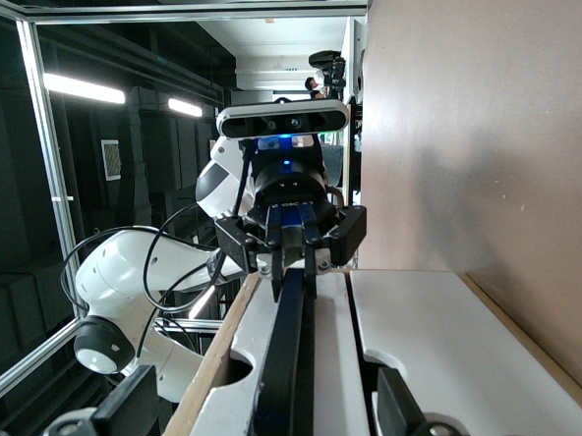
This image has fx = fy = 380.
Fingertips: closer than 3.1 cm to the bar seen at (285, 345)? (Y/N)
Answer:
Y.
